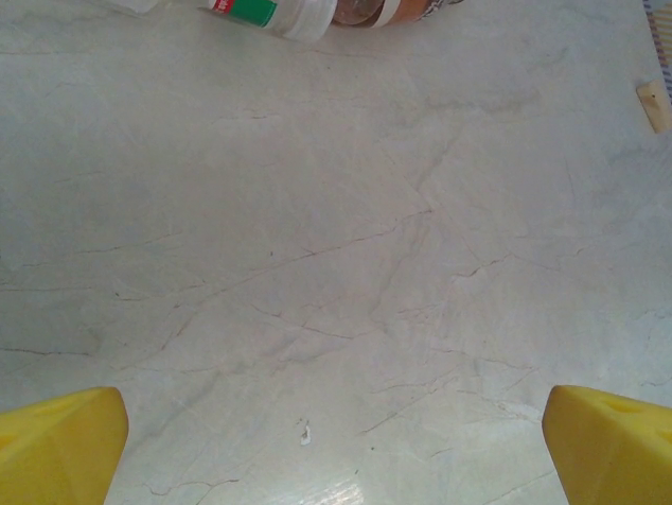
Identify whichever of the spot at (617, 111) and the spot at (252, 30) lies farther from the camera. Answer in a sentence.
It's the spot at (617, 111).

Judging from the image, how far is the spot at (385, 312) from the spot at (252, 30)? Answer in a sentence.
That's roughly 179mm.

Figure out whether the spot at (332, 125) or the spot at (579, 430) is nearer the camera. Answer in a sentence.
I'd say the spot at (579, 430).

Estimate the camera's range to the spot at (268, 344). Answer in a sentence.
It's roughly 204mm from the lens.

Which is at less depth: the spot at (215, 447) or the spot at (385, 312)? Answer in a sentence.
That would be the spot at (215, 447).

